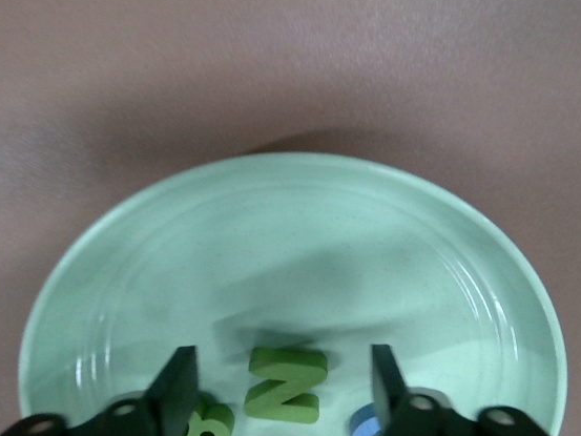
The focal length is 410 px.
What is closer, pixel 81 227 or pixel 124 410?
pixel 124 410

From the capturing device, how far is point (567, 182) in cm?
14.5

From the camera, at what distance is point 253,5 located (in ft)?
0.43

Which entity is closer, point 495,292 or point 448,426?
point 448,426

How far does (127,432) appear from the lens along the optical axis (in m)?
0.10

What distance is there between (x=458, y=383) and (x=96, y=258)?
0.490 feet

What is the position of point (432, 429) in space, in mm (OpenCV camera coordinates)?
(35, 52, 99)

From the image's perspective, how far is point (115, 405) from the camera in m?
0.11

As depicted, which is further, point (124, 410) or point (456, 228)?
point (456, 228)

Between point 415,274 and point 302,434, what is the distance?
0.09m

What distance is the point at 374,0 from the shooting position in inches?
5.09

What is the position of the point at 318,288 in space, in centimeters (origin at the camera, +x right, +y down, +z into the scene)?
(1.1, 2.7, 15.8)

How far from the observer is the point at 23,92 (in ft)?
0.47

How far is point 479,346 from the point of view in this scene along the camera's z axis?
0.522 ft

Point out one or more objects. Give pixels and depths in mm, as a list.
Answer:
- pale mint green plate [288,231]: 151 mm

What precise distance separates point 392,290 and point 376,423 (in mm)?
60

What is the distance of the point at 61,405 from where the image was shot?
0.515 ft

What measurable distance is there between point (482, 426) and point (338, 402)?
8.5cm
